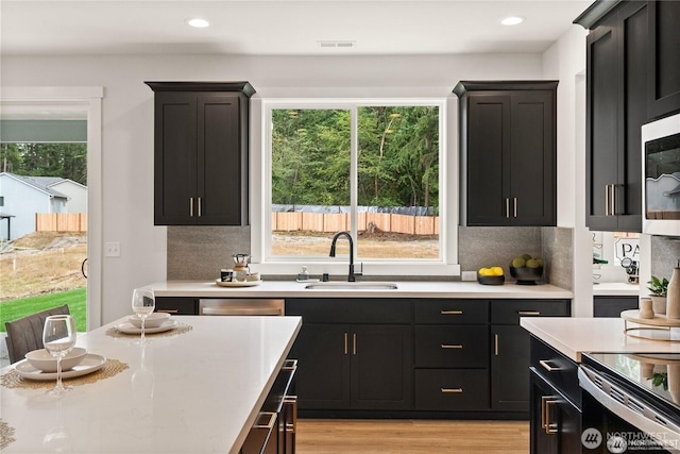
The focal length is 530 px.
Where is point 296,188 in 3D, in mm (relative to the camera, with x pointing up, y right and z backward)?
(316, -355, -4336)

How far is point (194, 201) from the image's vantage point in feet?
12.8

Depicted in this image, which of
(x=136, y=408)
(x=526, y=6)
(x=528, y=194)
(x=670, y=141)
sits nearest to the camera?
(x=136, y=408)

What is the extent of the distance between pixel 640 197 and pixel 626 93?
1.59 ft

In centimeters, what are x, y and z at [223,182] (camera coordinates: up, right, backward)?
(33, -86, -389)

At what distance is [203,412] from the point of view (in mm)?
1276

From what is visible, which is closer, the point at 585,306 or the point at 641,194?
the point at 641,194

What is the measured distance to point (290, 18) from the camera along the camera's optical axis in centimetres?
342

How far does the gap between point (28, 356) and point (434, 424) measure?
2679 millimetres

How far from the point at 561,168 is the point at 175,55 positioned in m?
3.08

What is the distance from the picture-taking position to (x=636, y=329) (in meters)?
2.22

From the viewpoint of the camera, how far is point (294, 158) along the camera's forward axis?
433cm

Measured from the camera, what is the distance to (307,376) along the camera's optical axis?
3592 millimetres

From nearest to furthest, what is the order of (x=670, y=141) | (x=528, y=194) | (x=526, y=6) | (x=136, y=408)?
(x=136, y=408) < (x=670, y=141) < (x=526, y=6) < (x=528, y=194)

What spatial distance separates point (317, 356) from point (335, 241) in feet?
2.95

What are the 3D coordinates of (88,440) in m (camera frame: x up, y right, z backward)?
(-0.45, -0.53, -1.11)

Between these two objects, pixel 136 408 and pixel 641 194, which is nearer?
pixel 136 408

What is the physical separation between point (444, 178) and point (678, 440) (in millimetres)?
3043

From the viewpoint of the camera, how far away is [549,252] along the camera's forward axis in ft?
13.2

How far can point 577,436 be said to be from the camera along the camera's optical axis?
6.41 ft

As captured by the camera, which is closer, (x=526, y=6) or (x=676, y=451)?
(x=676, y=451)

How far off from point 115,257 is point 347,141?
2101 mm

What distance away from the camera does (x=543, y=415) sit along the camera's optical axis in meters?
2.29
